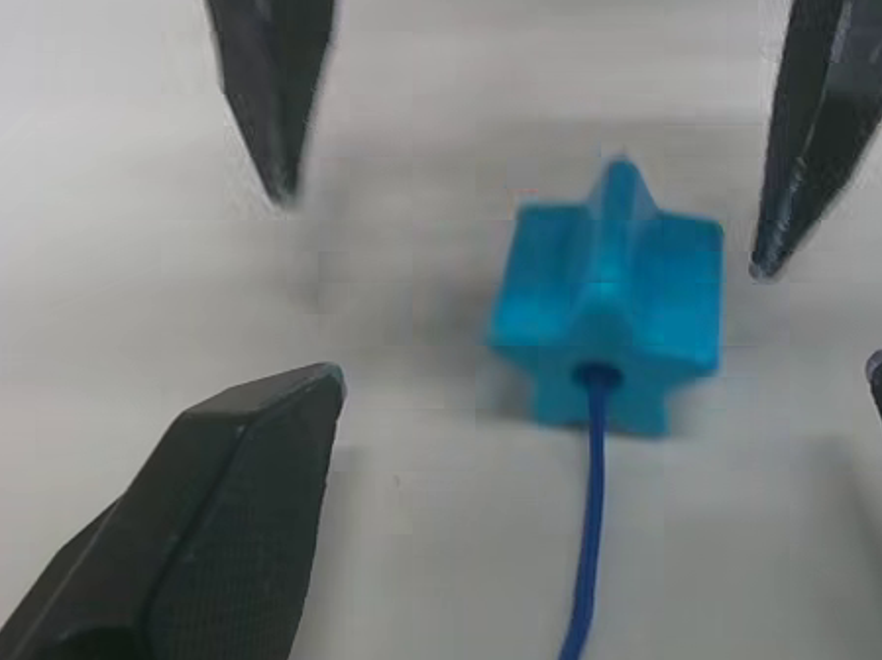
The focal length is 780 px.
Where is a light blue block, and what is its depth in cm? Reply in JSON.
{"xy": [613, 275], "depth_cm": 9.5}
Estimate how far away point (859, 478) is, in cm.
10.5
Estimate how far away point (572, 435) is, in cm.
11.3
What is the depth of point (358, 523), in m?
0.10
